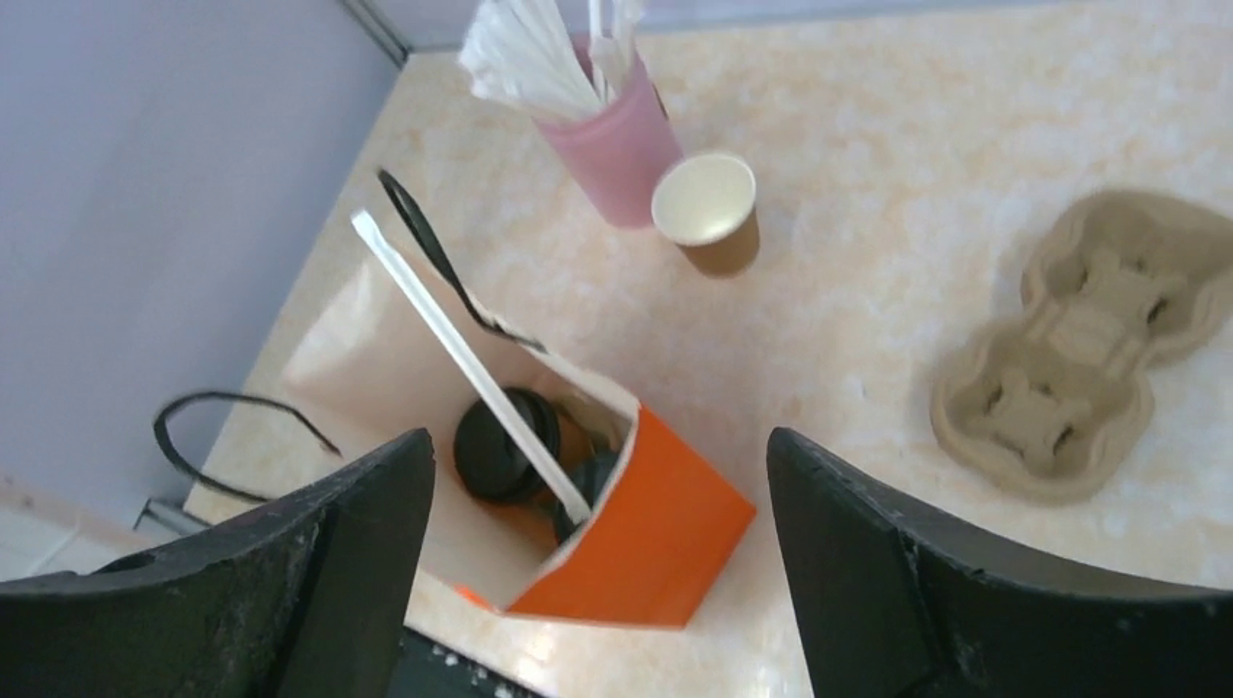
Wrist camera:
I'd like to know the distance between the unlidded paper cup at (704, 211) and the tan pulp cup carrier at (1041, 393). 28.3 cm
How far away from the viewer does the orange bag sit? 41.8 cm
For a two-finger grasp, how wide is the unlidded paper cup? 8.5 cm
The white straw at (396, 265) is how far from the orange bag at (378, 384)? 8.6 cm
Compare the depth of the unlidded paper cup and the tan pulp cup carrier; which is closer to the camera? the tan pulp cup carrier
